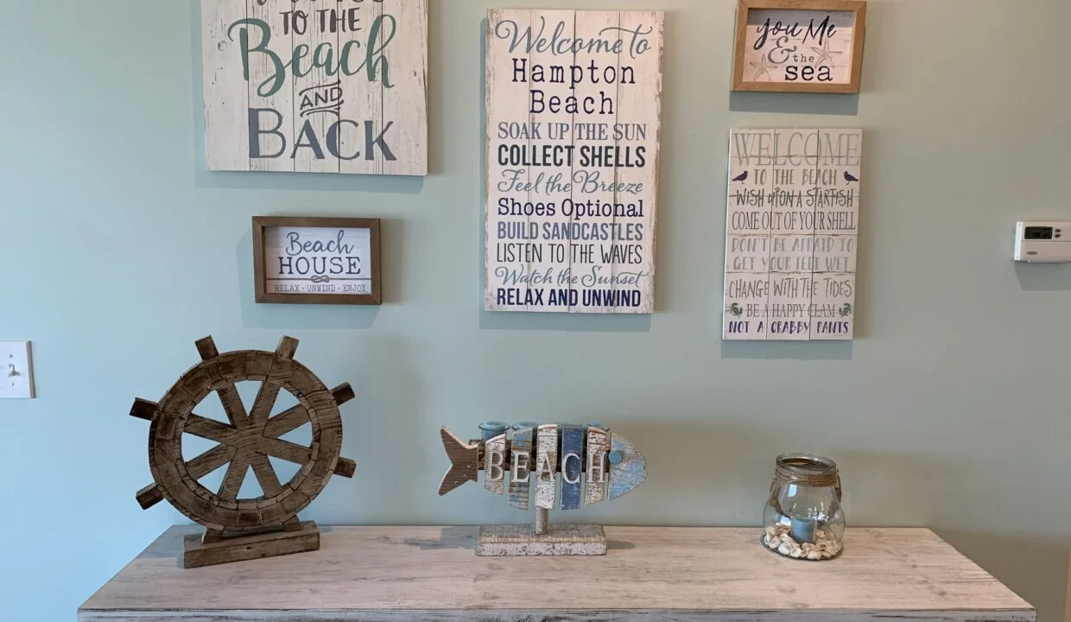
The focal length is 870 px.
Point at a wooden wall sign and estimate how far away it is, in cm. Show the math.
Position in the image: (572, 160)
Opposite edges: (567, 312), (576, 12)
Apparent span = √((576 - 567)² + (312 - 12)²) = 300 px
Real span ≈ 56.7 cm
Depth = focal length × real span / apparent span = 870 × 56.7 / 300 = 164.4 cm
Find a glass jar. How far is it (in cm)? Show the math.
Position in the image: (804, 509)
Opposite edges: (803, 454), (806, 559)
Apparent span = √((806 - 803)² + (559 - 454)²) = 105 px
Real span ≈ 19.5 cm
Depth = focal length × real span / apparent span = 870 × 19.5 / 105 = 161.6 cm
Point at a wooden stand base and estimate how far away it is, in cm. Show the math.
Position in the image: (250, 546)
Opposite edges: (182, 555), (320, 536)
Apparent span = √((320 - 182)² + (555 - 536)²) = 139 px
Real span ≈ 24.7 cm
Depth = focal length × real span / apparent span = 870 × 24.7 / 139 = 154.6 cm
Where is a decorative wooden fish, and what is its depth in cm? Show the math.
Position in the image: (544, 461)
Opposite edges: (450, 460), (645, 468)
Apparent span = √((645 - 450)² + (468 - 460)²) = 195 px
Real span ≈ 35.4 cm
Depth = focal length × real span / apparent span = 870 × 35.4 / 195 = 157.9 cm
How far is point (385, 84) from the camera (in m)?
1.628
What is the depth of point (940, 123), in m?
1.672
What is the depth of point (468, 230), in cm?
167.7
